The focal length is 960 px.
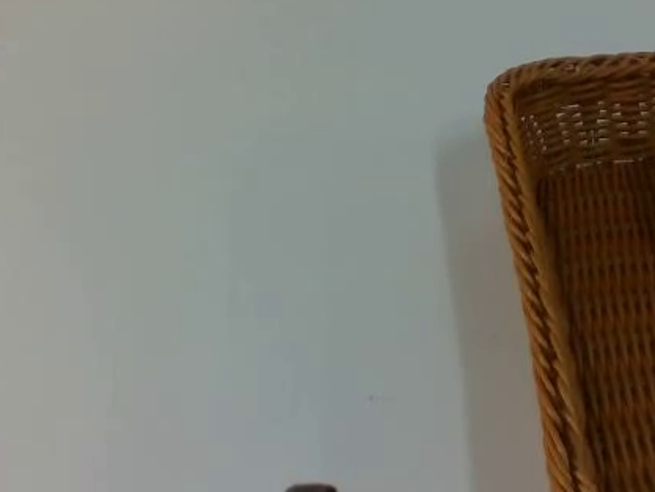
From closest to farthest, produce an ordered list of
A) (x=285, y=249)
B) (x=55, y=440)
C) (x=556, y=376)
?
1. (x=556, y=376)
2. (x=55, y=440)
3. (x=285, y=249)

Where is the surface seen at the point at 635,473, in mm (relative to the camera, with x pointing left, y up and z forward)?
(-133, -98, 409)

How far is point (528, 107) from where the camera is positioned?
0.521m

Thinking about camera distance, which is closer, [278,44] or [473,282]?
[473,282]

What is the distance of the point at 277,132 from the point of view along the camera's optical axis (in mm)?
601

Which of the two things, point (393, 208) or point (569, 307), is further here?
point (393, 208)

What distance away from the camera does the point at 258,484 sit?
0.435m

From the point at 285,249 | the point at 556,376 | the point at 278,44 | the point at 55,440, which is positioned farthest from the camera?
the point at 278,44

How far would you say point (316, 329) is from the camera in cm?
49.4

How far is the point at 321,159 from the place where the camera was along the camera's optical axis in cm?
58.2

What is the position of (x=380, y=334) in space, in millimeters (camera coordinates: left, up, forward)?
(-27, -45, 489)

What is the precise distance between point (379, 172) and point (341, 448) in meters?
0.188

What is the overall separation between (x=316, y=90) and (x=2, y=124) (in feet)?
0.654

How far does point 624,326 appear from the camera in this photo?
464 mm

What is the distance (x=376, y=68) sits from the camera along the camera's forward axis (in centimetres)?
63.9

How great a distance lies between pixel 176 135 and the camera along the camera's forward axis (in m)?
0.606

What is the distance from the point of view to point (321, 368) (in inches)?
18.78

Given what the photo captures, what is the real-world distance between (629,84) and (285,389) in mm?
247

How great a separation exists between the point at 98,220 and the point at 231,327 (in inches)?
4.56

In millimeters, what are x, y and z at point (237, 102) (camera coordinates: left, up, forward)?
(57, 91, 624)

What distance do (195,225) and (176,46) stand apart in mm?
174

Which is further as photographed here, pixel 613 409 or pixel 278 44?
pixel 278 44

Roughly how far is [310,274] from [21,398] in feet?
0.519
